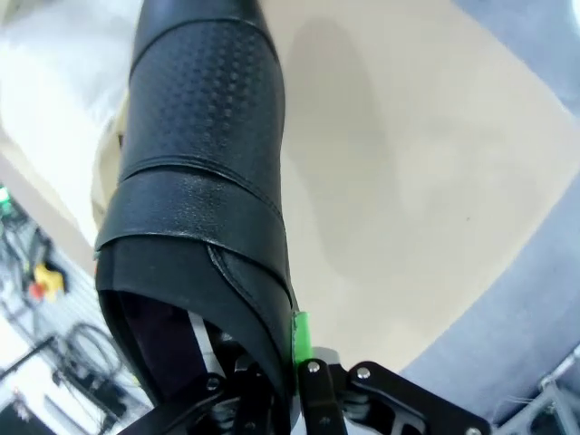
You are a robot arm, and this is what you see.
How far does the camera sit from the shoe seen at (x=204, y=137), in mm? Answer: 97 millimetres
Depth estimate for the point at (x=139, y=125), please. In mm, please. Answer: 101 millimetres
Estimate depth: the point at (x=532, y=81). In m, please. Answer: 0.232 metres
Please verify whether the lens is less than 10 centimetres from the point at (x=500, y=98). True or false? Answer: false
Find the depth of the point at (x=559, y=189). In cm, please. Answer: 25.4 centimetres
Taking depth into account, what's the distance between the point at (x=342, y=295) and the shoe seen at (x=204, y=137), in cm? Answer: 33.6 centimetres
